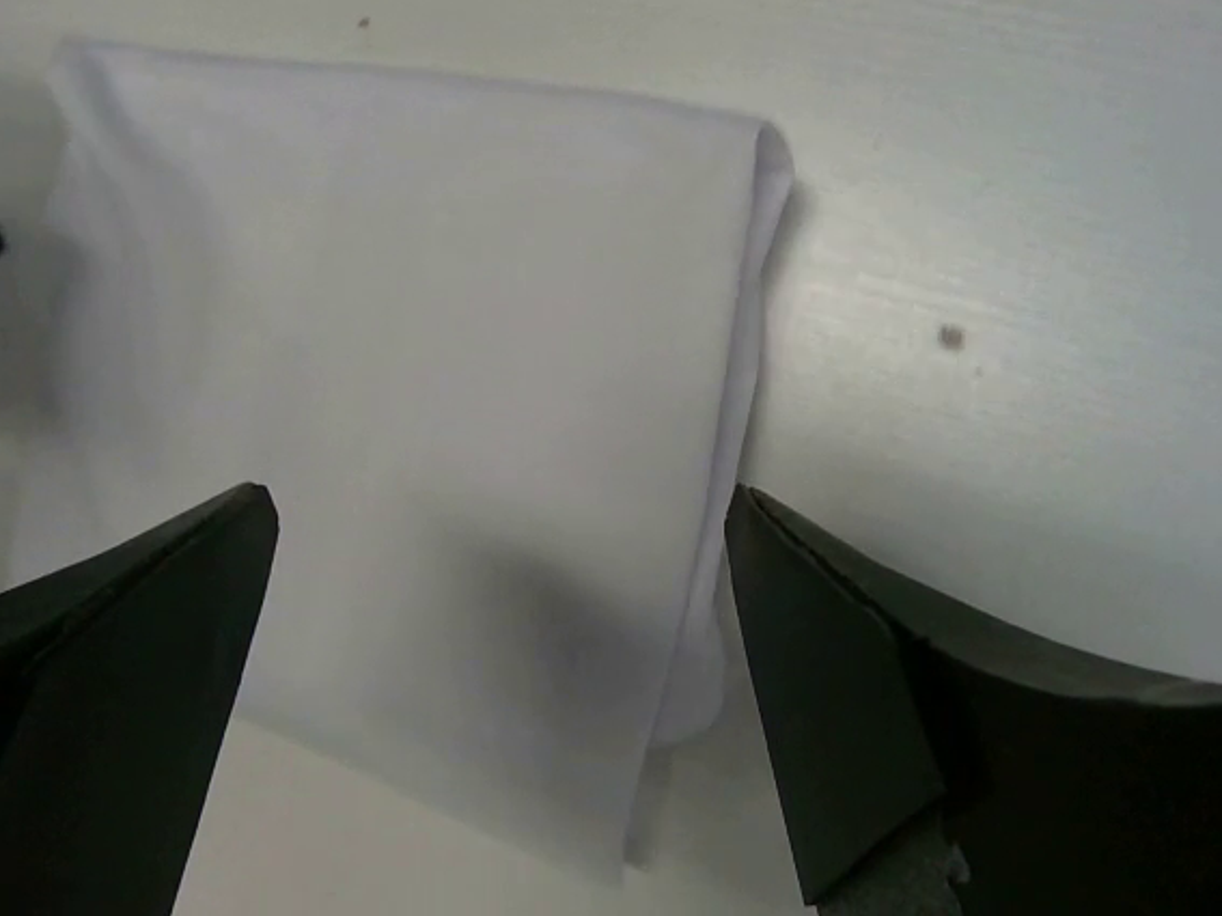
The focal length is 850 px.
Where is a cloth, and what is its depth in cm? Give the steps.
Position in the image: (451, 309)
Opposite edges: (335, 755), (429, 76)
Span in the image = sqrt((429 - 335)^2 + (755 - 76)^2) = 685 px
True span: about 22.7 cm
Distance from the camera = focal length * true span / span in the image = 850 * 22.7 / 685 = 28.2 cm
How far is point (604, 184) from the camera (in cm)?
25.0
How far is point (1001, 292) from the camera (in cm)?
21.2
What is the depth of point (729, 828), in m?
0.24
